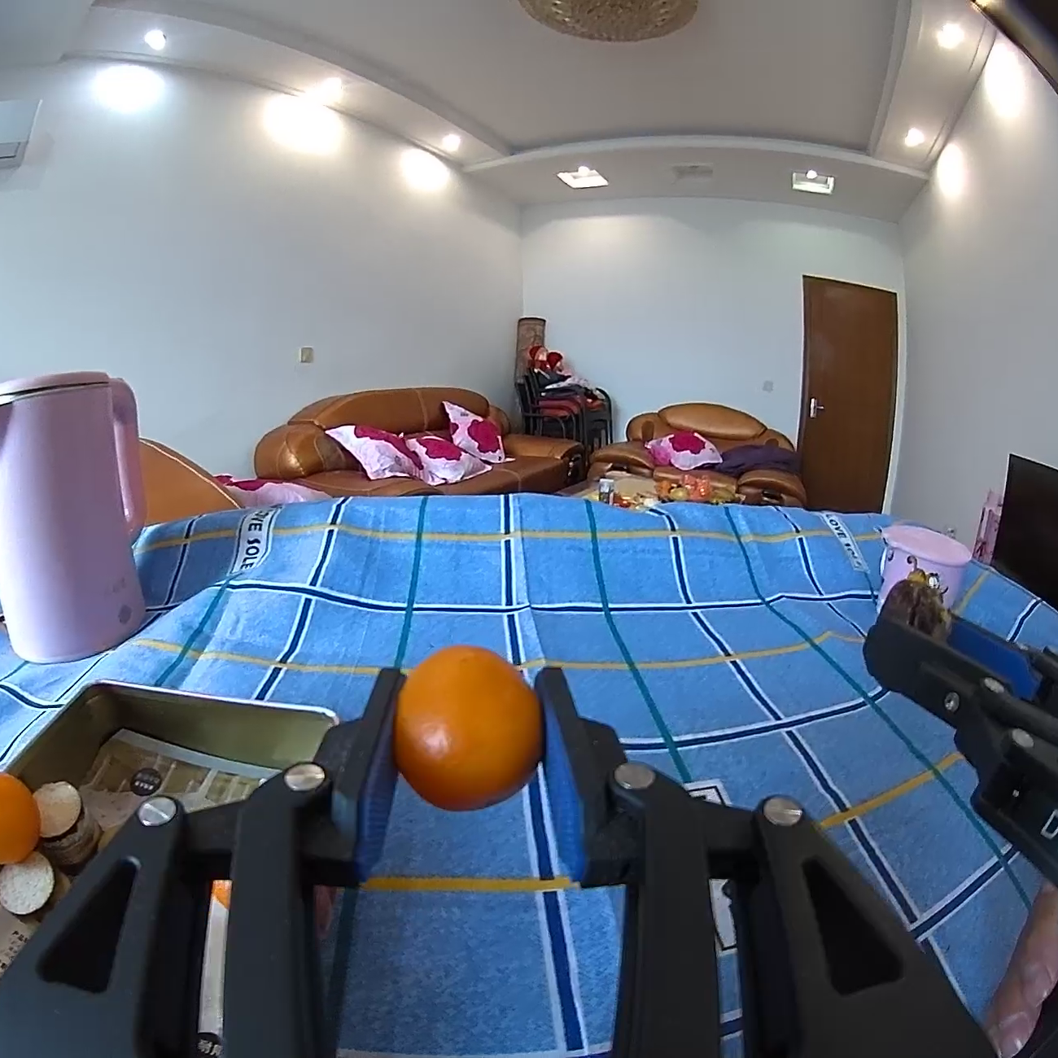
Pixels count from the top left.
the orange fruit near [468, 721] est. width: 3.1 cm.
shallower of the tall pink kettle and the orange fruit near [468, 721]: The orange fruit.
